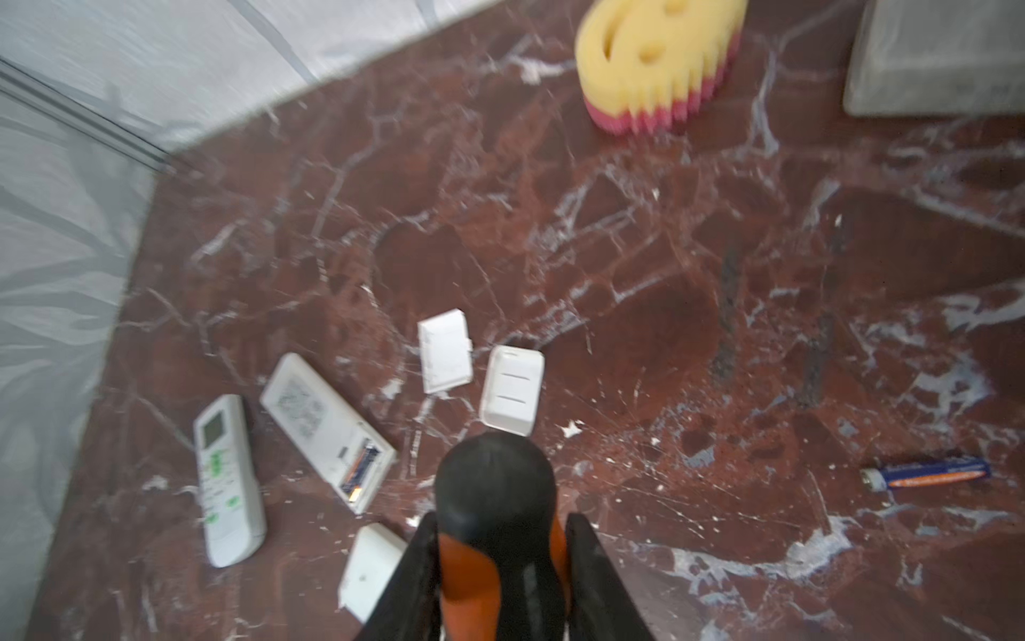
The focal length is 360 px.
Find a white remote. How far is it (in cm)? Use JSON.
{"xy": [229, 490], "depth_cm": 33.8}
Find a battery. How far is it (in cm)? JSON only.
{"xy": [916, 479], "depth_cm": 16.7}
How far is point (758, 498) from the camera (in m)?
0.196
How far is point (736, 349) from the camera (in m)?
0.215
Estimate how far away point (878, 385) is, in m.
0.187
